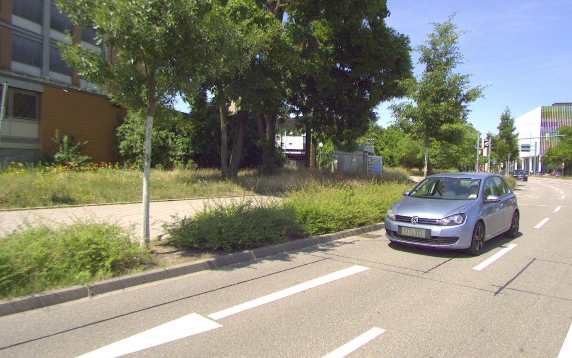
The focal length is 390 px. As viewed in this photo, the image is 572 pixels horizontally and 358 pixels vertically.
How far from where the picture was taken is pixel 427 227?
7.04 metres

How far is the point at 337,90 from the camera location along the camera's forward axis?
61.2 feet

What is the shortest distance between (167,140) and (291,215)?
2184 cm

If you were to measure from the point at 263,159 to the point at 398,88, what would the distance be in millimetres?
10475

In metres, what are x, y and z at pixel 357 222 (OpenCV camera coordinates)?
(1.78, 1.03, 9.71)

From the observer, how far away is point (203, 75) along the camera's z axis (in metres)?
6.27

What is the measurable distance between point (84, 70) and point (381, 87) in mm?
17089

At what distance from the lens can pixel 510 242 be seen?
8227 mm

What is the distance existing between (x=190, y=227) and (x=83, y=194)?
655cm

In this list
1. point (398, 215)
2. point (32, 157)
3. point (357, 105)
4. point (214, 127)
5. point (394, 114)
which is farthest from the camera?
point (214, 127)

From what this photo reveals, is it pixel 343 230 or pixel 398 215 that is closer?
pixel 398 215

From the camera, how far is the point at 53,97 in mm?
21012

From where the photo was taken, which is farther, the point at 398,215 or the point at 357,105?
the point at 357,105

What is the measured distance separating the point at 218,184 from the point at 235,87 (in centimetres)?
401

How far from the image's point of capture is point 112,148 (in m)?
24.6

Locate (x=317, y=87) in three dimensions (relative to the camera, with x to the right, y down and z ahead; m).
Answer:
(1.40, -3.82, 16.99)

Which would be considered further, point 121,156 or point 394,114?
point 121,156

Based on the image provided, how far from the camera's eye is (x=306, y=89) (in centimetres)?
1890

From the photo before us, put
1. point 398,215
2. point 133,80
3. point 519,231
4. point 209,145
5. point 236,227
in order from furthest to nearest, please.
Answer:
point 209,145 > point 519,231 > point 398,215 > point 236,227 > point 133,80

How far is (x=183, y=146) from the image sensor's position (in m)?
28.3

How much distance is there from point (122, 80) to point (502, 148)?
30.3 metres

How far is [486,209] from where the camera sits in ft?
24.0

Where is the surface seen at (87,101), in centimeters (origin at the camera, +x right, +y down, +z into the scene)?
(-1166, -439, 2300)
